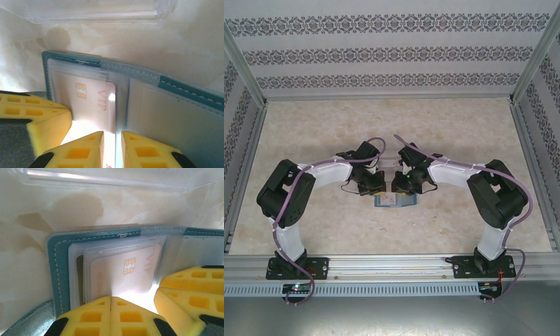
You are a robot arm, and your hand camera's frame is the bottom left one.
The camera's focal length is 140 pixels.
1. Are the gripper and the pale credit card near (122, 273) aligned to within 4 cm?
Yes
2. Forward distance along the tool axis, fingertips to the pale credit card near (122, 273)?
0.6 cm
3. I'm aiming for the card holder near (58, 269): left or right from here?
Left
